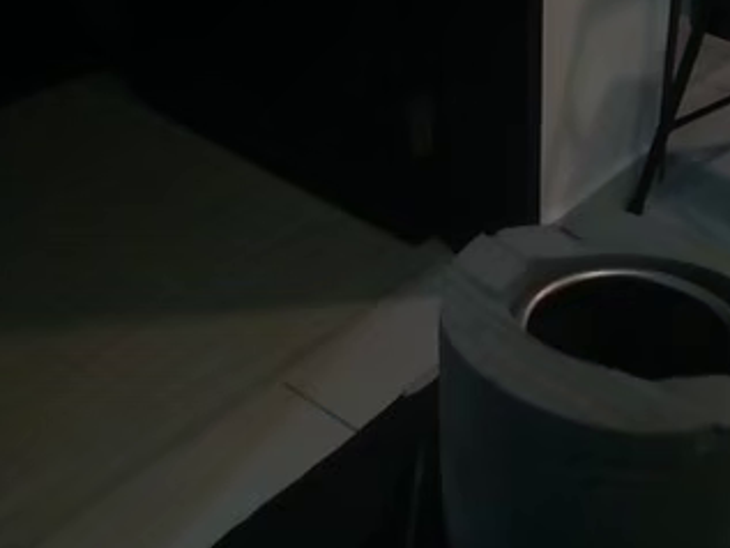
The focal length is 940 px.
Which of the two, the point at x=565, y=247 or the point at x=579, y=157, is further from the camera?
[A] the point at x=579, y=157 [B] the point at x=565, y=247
[A] the point at x=579, y=157
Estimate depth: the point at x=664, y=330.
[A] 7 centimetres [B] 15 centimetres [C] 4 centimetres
[A] 7 centimetres
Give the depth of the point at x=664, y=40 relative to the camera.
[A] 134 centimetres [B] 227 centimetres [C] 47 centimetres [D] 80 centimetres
[A] 134 centimetres
